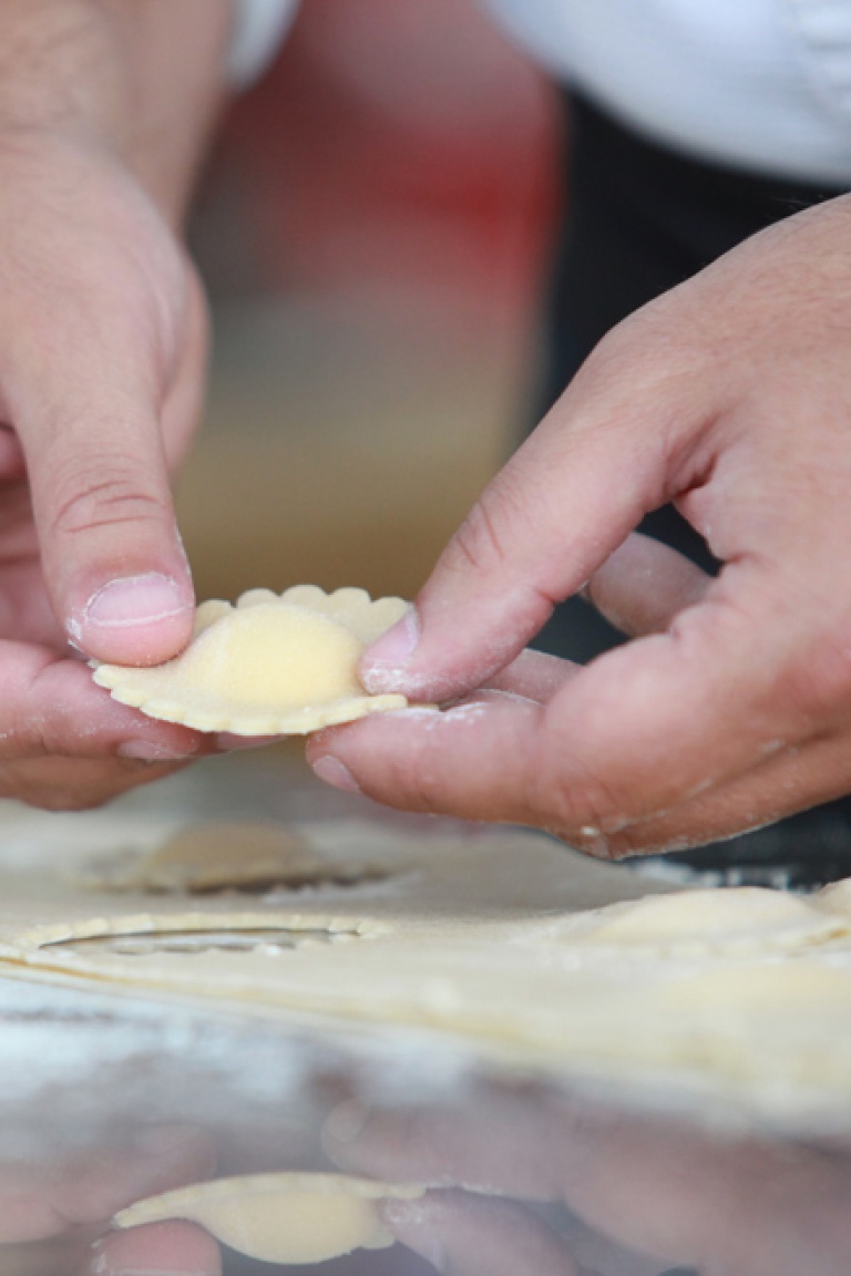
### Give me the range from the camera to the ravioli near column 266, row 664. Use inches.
15.4 in

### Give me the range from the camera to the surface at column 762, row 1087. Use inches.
12.6 in

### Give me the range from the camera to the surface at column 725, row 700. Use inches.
14.0 in

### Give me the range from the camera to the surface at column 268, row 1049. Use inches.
13.5 in

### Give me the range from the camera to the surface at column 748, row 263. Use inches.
14.9 in

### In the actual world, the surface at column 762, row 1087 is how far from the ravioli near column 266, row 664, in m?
0.125 m

